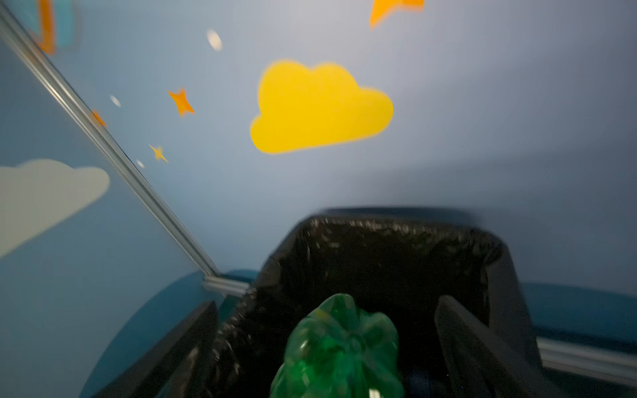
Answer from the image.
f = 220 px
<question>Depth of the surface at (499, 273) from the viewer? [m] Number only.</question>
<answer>0.216</answer>
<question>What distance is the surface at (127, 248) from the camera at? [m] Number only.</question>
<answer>0.646</answer>
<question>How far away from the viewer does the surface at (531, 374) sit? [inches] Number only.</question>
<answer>2.3</answer>
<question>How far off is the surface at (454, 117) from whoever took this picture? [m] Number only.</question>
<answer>0.273</answer>
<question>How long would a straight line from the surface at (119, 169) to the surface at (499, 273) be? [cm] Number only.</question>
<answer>85.7</answer>
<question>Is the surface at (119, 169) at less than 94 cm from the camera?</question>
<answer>yep</answer>
